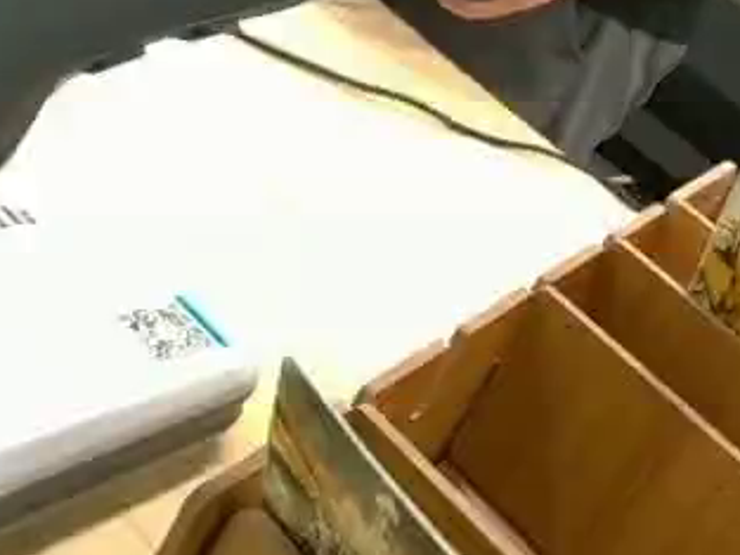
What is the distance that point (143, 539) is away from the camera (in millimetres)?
261

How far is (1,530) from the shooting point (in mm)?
248

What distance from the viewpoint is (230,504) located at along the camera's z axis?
180mm

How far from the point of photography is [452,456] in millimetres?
242
